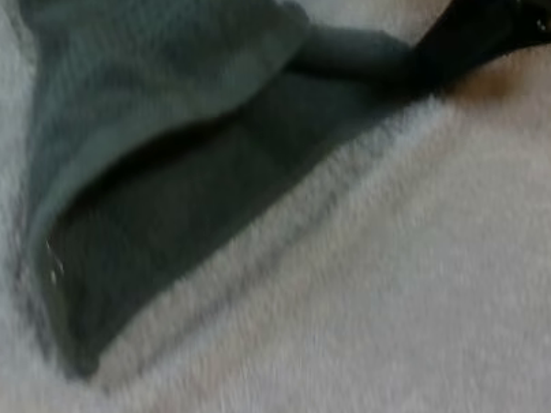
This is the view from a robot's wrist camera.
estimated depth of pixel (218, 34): 0.382 m
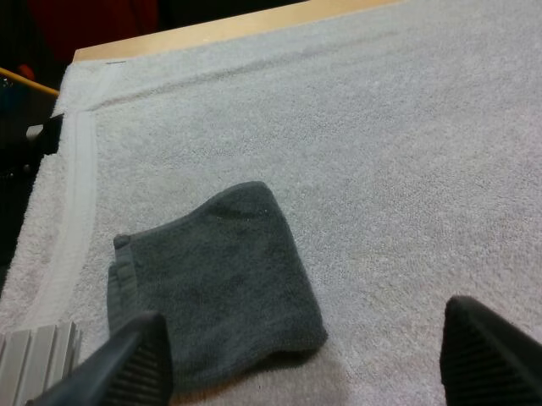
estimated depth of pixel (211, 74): 0.445 m
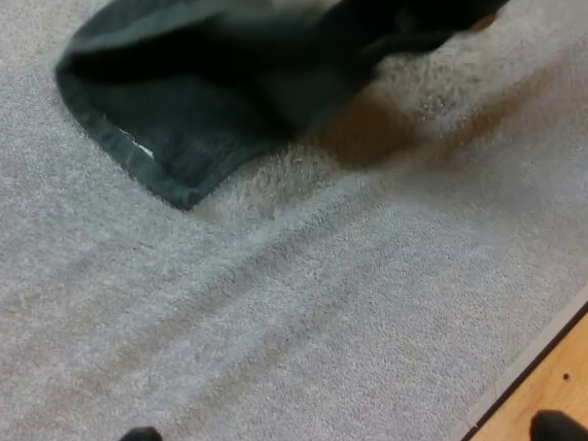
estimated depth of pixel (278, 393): 0.350 m
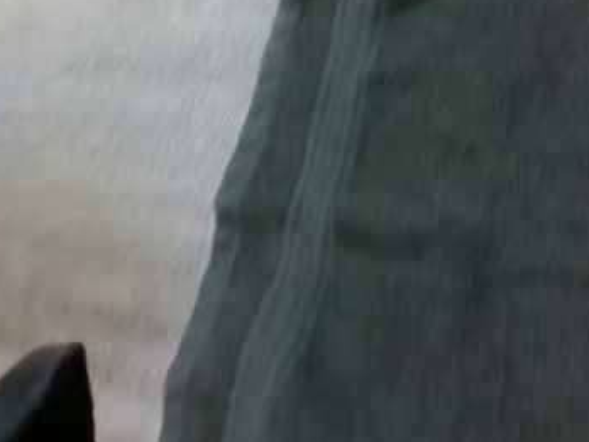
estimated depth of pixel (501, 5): 0.439 m
